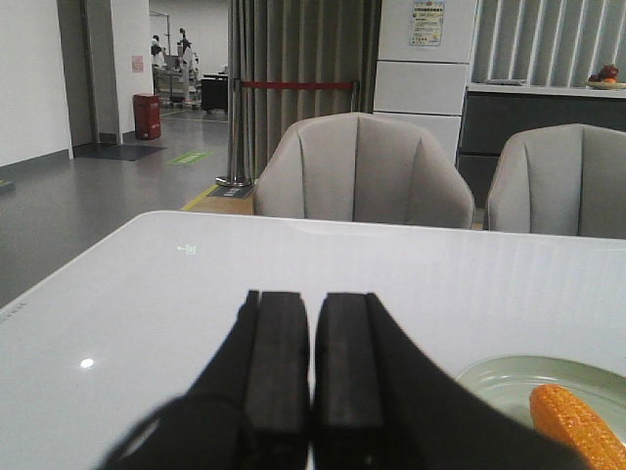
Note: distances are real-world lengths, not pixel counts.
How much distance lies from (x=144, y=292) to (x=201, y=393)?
563mm

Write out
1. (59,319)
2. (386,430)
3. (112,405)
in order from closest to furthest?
(386,430) → (112,405) → (59,319)

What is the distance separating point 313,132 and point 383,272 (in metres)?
0.59

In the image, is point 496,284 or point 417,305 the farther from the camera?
point 496,284

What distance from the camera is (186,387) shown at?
1.406ft

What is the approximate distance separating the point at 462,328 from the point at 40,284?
506 millimetres

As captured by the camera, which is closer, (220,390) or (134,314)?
(220,390)

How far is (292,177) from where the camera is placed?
117.1 cm

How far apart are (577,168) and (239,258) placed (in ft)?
3.01

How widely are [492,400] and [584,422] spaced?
8.1 centimetres

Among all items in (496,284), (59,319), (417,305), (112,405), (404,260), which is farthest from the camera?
(404,260)

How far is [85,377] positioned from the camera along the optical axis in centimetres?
43.5

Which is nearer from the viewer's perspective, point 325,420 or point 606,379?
point 325,420

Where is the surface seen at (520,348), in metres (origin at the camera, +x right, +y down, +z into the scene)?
(0.218, 0.142, 0.509)

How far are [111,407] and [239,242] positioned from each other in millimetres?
407

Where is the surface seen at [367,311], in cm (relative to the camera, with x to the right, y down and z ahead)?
(1.1, 2.1, 10.0)

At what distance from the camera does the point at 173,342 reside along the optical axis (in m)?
0.50

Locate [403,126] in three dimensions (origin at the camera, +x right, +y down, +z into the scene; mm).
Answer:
(225, -217, 1204)

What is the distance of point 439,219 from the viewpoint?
3.699 ft

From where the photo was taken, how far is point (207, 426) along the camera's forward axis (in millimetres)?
66

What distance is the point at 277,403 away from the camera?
0.247ft

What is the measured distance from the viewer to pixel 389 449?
71 mm

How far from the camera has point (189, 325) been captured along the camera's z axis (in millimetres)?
530
